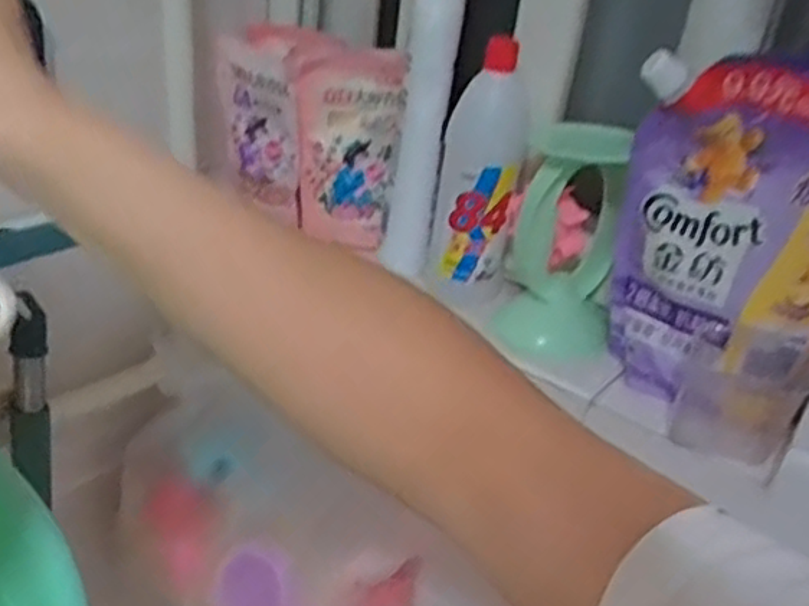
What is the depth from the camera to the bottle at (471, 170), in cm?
69.4
